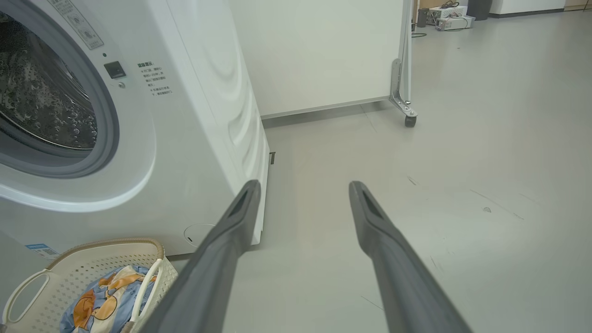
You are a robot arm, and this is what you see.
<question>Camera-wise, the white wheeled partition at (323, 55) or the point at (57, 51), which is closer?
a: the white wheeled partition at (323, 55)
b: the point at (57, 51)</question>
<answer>b: the point at (57, 51)</answer>
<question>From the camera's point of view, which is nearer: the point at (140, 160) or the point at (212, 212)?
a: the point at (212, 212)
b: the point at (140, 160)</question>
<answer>b: the point at (140, 160)</answer>
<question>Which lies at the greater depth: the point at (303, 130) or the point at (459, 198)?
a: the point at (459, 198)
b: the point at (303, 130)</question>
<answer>b: the point at (303, 130)</answer>
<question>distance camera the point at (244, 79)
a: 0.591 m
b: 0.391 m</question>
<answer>a: 0.591 m</answer>
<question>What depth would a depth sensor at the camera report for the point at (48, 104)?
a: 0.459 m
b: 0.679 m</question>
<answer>a: 0.459 m</answer>
